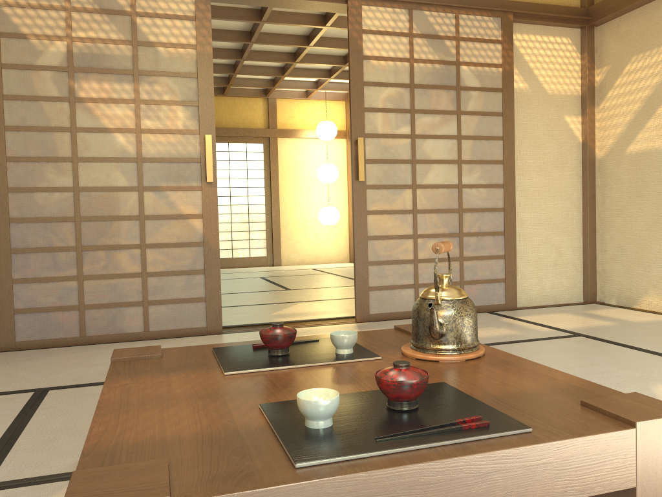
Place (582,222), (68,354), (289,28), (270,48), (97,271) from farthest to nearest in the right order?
(270,48), (289,28), (582,222), (97,271), (68,354)

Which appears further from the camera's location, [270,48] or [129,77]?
[270,48]

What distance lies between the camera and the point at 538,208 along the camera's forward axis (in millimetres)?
4590

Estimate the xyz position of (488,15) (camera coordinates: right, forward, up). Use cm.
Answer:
(117, 428, 174)

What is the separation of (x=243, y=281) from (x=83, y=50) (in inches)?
162

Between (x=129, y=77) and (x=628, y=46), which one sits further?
(x=628, y=46)

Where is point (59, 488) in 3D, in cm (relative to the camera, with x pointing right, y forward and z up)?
(-73, 154, -65)

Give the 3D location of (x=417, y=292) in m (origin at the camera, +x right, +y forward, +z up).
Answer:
(0.63, 4.18, -0.32)

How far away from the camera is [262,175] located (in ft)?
32.4

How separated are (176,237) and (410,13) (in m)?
2.28

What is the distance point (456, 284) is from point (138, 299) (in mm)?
2251

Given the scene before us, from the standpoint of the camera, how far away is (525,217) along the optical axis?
4555mm

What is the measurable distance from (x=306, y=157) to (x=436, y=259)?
883cm

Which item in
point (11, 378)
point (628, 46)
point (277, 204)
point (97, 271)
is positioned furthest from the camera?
point (277, 204)

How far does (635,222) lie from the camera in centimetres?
433

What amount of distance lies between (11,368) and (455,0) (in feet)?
12.4

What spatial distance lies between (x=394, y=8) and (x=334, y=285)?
10.8 ft

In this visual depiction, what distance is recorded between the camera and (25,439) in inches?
75.4

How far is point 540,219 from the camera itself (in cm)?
460

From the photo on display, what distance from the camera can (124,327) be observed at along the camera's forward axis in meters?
3.60

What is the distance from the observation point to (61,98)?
345 cm

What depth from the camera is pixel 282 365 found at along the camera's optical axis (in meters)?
1.40

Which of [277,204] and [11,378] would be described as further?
[277,204]
